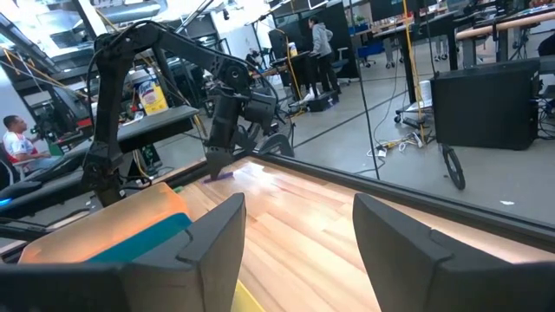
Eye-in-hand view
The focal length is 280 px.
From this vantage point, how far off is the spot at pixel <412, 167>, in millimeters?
2000 mm.
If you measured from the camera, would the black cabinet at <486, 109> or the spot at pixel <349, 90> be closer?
The black cabinet at <486, 109>.
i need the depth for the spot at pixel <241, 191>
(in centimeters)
61.3 cm.
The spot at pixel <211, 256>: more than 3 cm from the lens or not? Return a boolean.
True
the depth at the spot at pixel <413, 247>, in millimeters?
68 mm.
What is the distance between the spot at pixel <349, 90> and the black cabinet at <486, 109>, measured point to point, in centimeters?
337.3 cm.
